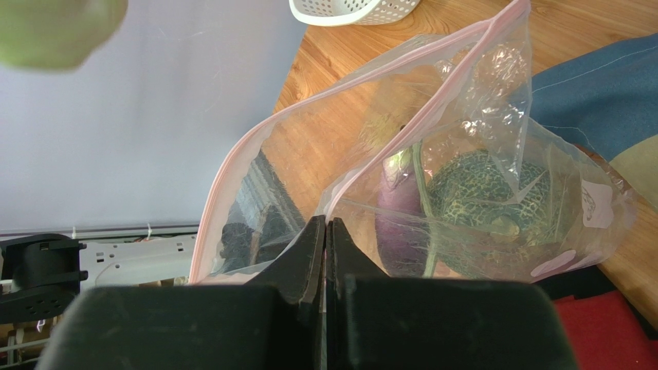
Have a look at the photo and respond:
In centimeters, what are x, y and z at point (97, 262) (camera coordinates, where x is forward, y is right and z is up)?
(44.8, -30.9, -10.7)

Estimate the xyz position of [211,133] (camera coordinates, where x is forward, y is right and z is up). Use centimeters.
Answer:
(76.6, -26.2, 11.7)

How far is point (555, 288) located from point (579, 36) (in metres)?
0.234

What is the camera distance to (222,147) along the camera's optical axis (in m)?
0.806

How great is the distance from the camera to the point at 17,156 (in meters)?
0.615

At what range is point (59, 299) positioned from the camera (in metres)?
0.397

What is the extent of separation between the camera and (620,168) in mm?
218

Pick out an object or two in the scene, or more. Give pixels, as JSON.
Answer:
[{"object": "melon", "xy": [482, 197]}, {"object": "zip-top bag", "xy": [478, 154]}, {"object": "purple eggplant", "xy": [398, 223]}]

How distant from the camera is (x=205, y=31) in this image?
615mm

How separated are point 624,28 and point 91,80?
74.1 centimetres

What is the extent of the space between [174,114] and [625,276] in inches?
29.29

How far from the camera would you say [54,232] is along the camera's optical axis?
745 millimetres

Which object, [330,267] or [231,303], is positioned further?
[330,267]

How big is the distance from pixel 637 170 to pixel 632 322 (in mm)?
129

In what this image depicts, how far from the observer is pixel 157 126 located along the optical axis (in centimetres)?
69.6

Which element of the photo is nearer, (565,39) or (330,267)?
(330,267)

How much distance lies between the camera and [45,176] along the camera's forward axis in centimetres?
65.9

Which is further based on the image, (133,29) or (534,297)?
(133,29)
